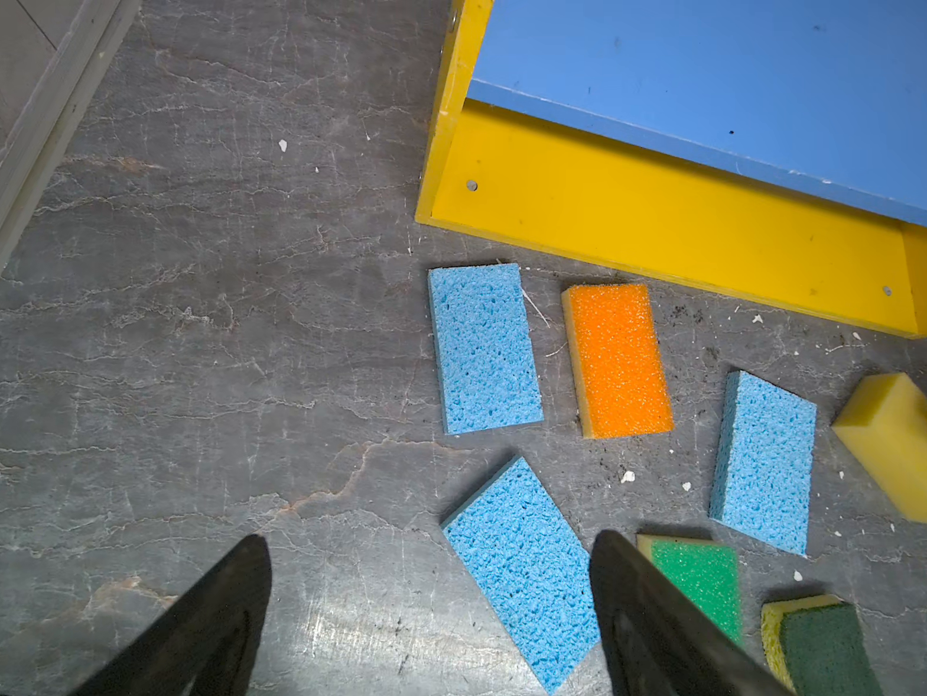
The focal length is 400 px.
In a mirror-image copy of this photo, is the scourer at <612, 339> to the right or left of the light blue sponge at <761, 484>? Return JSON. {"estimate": "right"}
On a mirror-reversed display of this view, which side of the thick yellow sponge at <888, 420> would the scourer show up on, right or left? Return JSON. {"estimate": "right"}
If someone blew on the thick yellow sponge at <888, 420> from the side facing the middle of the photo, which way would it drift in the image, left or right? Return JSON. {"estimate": "right"}
